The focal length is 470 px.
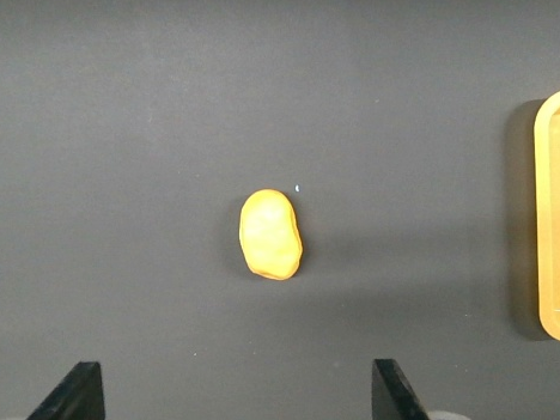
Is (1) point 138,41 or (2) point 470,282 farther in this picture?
(2) point 470,282

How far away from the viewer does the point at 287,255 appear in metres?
0.455

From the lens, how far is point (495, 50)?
47.7 centimetres

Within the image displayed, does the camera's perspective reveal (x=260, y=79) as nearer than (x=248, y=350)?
Yes

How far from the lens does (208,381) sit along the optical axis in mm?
519

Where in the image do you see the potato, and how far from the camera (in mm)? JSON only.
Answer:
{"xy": [271, 235], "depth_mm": 449}

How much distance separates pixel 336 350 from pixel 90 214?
30.8 cm

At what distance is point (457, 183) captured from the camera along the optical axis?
0.493m

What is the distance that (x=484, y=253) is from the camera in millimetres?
503

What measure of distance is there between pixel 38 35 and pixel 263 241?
31.4 cm

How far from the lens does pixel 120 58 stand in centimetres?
47.4

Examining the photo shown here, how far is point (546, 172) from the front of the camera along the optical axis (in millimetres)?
464

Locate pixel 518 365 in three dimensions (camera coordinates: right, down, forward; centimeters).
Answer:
(26.6, 17.4, 51.9)

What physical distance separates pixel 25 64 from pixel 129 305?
0.912ft

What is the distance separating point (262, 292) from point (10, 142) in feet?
1.029

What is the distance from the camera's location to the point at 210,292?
0.507 m

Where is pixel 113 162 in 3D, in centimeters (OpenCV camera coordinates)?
(-17.7, -5.1, 48.7)
